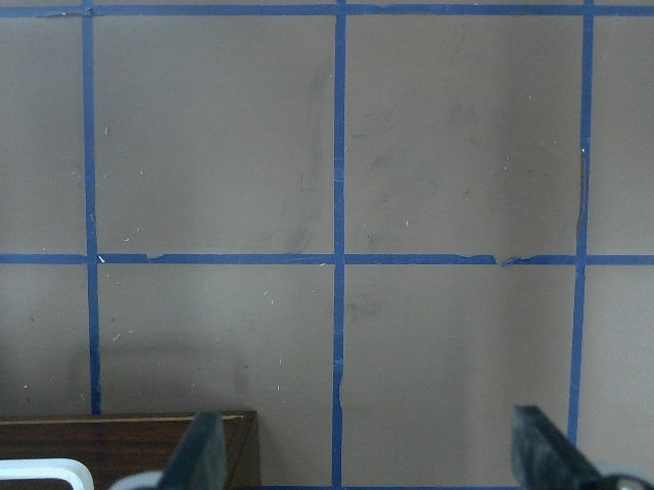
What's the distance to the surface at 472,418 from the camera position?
47.6 cm.
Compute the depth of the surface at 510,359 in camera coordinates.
47.2 cm.
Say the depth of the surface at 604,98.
45.0 cm.
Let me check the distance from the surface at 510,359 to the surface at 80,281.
43.3 cm.
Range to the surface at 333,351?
47.2 cm.
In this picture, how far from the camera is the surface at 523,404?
48.5 cm.
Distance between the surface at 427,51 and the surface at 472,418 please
36.2 cm.
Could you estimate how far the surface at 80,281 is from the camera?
46.7 cm.
